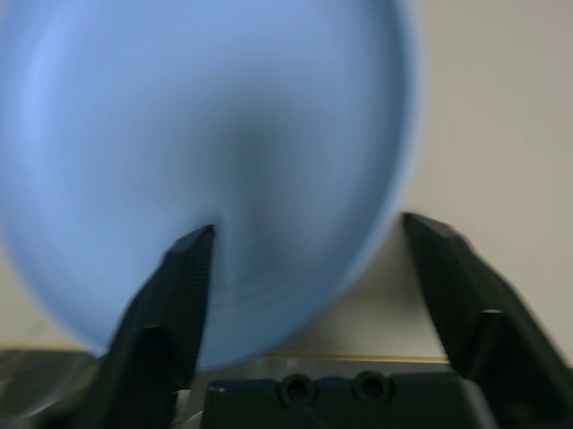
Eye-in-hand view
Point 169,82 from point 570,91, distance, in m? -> ~0.149 m
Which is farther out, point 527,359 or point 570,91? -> Point 570,91 sits farther back.
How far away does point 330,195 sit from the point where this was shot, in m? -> Somewhere near 0.134 m.
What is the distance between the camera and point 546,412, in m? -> The camera is 0.064 m from point 546,412.
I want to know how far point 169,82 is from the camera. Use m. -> Somewhere near 0.156 m.
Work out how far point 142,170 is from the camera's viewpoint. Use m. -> Around 0.162 m.
